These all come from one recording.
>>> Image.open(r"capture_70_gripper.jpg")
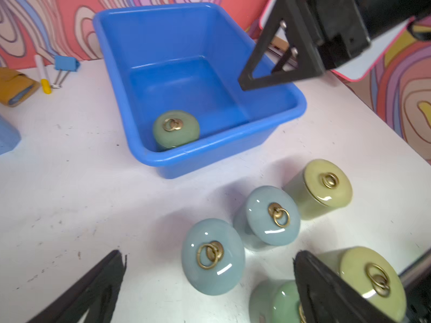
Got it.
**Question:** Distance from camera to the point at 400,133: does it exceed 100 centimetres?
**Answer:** no

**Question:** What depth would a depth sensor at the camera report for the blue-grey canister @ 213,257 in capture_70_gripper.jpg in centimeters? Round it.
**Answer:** 21

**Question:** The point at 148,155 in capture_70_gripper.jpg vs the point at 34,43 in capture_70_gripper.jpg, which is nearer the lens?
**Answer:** point at 148,155 in capture_70_gripper.jpg

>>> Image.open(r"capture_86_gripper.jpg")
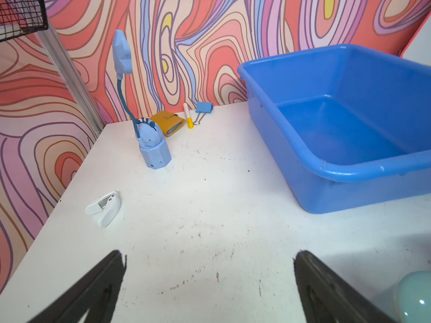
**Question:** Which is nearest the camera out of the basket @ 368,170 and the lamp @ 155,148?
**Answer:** basket

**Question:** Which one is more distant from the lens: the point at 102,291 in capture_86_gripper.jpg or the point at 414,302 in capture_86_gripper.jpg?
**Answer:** point at 414,302 in capture_86_gripper.jpg

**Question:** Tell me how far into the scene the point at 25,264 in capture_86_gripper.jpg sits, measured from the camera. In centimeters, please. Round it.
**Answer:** 29

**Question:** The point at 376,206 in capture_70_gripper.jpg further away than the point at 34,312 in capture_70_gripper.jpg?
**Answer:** yes

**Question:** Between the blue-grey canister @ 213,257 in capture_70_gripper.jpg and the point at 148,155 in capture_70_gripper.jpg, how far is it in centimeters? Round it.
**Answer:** 14

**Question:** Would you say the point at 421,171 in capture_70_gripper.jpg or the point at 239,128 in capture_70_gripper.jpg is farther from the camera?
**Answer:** point at 421,171 in capture_70_gripper.jpg

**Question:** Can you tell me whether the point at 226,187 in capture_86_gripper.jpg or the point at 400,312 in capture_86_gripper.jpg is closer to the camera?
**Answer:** point at 400,312 in capture_86_gripper.jpg

